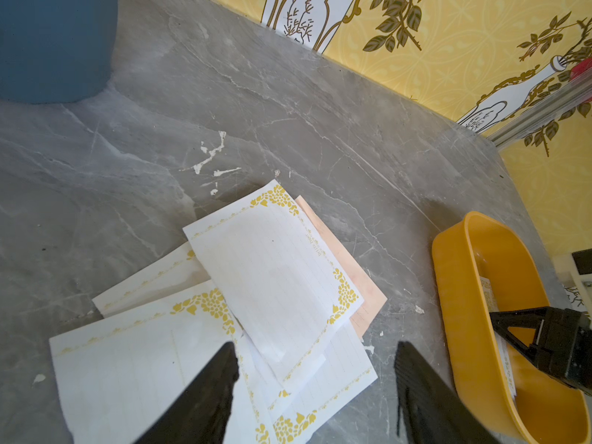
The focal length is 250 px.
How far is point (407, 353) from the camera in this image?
0.279 ft

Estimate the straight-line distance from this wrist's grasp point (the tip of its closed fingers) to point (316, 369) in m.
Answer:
0.13

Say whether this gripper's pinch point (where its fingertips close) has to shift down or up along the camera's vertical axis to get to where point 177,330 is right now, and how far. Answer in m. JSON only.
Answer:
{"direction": "down", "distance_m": 0.024}

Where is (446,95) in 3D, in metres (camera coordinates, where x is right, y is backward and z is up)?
(0.361, -0.559, 0.284)

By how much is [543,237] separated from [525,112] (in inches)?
12.47

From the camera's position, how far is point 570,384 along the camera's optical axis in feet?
0.72

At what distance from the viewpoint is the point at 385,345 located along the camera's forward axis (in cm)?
26.0

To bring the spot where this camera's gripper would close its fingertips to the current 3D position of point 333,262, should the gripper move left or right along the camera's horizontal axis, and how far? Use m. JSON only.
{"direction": "right", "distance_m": 0.031}

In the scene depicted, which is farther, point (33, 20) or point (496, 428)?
point (496, 428)

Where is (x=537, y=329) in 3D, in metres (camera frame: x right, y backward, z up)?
(0.256, -0.247, -0.106)

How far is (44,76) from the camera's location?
184mm

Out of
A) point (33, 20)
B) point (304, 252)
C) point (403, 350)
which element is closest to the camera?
point (403, 350)

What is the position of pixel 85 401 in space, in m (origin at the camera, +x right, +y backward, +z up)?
(-0.122, -0.157, -0.098)

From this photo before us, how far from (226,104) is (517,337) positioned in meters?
0.42

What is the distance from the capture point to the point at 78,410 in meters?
0.15

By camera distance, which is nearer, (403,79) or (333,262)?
(333,262)

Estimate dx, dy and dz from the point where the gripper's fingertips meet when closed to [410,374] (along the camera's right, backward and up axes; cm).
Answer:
(3.1, 1.6, 0.1)

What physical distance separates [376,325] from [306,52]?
1.315 ft

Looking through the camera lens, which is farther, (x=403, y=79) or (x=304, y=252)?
(x=403, y=79)

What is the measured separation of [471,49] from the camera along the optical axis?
1.528ft

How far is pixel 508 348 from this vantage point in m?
0.32

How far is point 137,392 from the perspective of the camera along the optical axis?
0.17m

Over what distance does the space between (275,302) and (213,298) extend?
0.160 feet

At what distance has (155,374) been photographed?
17.3 cm

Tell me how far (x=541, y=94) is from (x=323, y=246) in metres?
0.75

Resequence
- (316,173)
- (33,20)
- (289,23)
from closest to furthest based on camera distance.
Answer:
1. (33,20)
2. (316,173)
3. (289,23)

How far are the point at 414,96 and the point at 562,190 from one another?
437 millimetres
